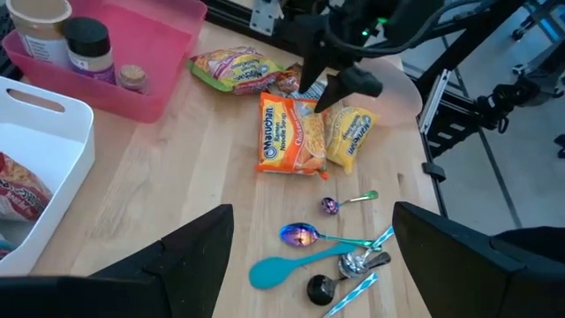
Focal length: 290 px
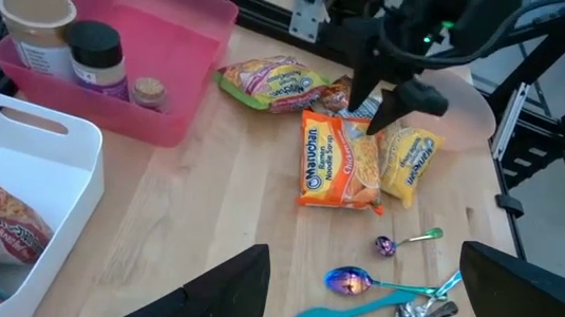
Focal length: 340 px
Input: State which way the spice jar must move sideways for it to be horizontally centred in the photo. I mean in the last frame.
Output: right
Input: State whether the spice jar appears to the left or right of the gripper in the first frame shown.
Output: left
